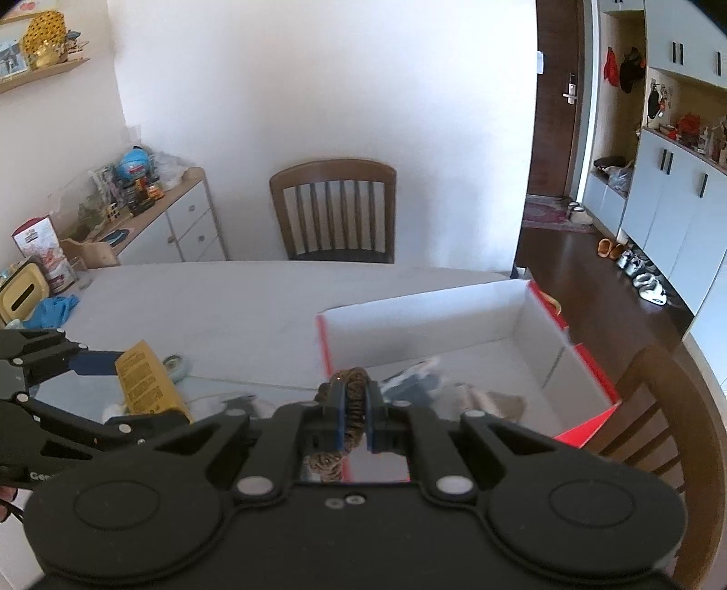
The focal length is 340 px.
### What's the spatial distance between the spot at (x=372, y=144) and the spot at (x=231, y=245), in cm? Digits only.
77.1

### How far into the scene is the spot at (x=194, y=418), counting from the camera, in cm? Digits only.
40.6

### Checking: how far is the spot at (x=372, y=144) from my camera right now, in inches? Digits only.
43.9

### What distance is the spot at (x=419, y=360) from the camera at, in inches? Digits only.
18.0

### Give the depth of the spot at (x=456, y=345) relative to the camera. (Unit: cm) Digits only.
45.8

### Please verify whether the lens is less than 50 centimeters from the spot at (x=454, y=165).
No.

